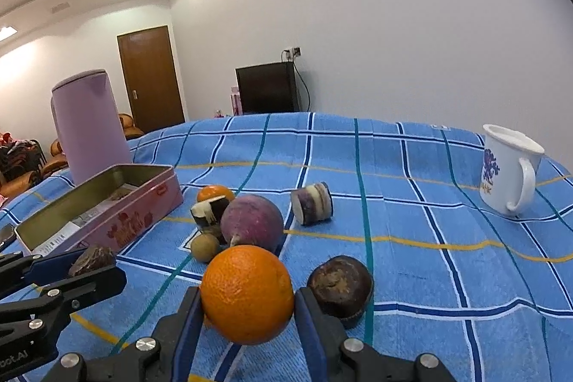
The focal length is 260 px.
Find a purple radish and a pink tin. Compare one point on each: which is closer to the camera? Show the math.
Purple radish: at (252, 220), depth ≈ 19.9 cm
Pink tin: at (114, 206), depth ≈ 24.4 cm
Compare the depths: 19.9 < 24.4
Closer to the camera: purple radish
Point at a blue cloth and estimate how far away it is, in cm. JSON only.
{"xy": [428, 260], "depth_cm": 18.1}
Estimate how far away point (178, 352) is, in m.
0.076
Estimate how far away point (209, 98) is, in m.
3.165
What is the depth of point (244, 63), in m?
2.195
